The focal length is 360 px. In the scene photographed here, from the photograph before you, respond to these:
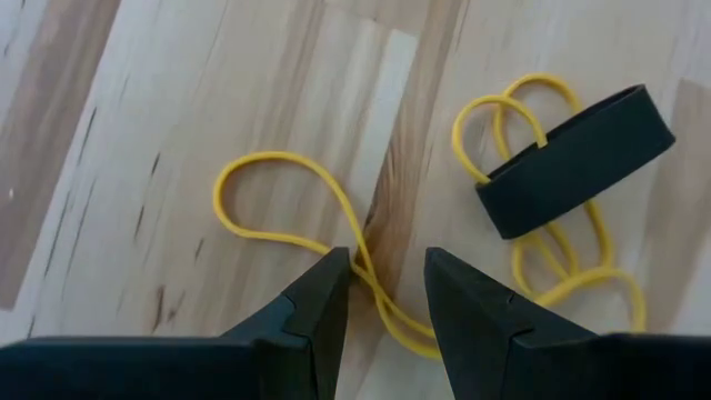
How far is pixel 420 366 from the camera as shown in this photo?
113 millimetres

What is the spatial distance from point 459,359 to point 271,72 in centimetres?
9.3

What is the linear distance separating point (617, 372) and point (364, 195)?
3.14 inches

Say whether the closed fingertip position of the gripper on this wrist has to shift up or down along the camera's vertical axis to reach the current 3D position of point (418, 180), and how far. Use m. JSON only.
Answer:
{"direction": "up", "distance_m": 0.026}

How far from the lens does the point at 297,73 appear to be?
0.11 metres

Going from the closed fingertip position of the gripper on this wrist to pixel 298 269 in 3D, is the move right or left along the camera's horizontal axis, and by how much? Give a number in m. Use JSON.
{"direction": "left", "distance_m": 0.028}

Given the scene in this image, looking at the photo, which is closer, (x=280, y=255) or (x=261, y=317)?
(x=261, y=317)

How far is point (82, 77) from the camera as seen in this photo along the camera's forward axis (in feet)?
0.33

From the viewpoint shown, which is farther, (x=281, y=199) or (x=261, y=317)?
(x=281, y=199)

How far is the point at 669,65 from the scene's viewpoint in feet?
0.41

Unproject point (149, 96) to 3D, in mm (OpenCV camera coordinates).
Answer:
(-60, -31, 103)

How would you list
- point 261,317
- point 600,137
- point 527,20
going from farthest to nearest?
point 527,20
point 600,137
point 261,317

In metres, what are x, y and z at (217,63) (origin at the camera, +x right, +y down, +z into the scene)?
(-0.041, -0.041, 0.106)

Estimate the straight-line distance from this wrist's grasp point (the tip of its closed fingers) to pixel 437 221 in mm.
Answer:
20

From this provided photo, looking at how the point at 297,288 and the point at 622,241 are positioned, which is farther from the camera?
the point at 622,241

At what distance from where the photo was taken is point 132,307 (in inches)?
4.01

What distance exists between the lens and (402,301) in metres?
0.11

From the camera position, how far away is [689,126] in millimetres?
126

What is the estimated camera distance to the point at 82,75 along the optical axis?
0.331 ft

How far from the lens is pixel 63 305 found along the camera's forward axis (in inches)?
3.92

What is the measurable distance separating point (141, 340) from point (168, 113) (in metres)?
0.09

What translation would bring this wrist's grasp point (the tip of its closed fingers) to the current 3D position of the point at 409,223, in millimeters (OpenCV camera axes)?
(6, -13, 3)

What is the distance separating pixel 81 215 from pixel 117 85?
0.125 feet

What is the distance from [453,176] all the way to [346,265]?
0.153 feet

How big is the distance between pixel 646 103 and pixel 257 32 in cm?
11.2

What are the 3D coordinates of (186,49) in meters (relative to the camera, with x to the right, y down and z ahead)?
(-0.050, -0.045, 0.104)

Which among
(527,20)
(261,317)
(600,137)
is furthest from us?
(527,20)
